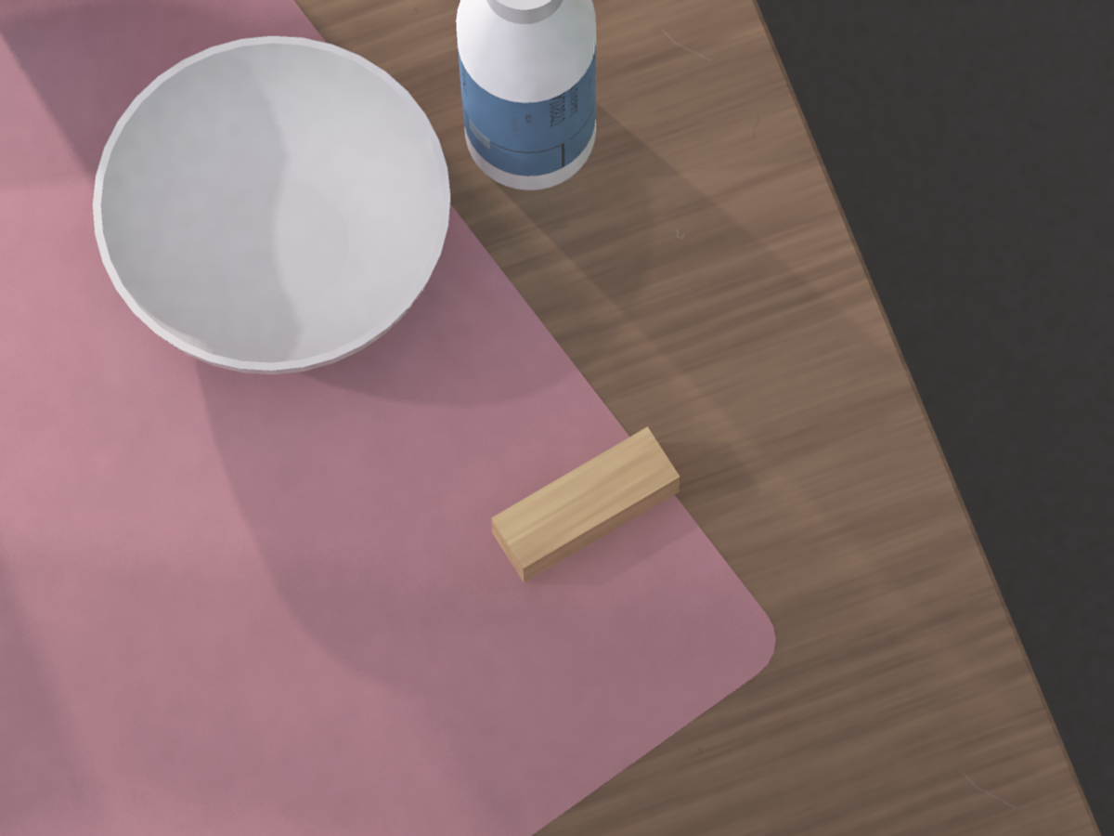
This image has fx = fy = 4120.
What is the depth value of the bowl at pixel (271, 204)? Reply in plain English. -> The z-distance from the camera to the bowl at pixel (271, 204) is 1.6 m.
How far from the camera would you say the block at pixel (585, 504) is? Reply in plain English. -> The distance between the camera and the block at pixel (585, 504) comes out to 1.6 m.
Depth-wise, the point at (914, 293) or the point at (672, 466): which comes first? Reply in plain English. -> Of the point at (672, 466) and the point at (914, 293), the one nearer the lens is the point at (672, 466).
